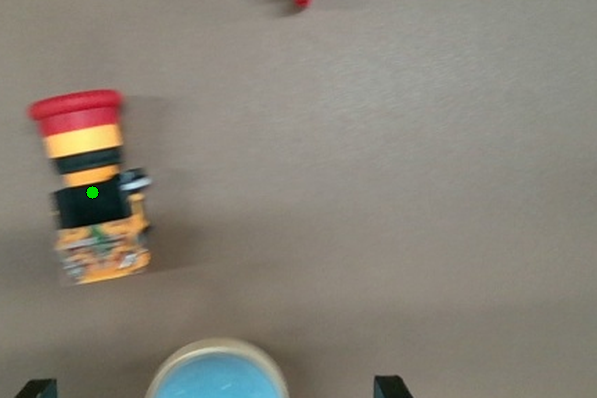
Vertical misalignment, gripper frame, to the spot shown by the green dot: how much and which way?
Just 5.4 cm up.
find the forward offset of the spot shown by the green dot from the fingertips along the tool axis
Looks like 5.7 cm.
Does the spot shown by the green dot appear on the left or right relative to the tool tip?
Going by the photo, left.
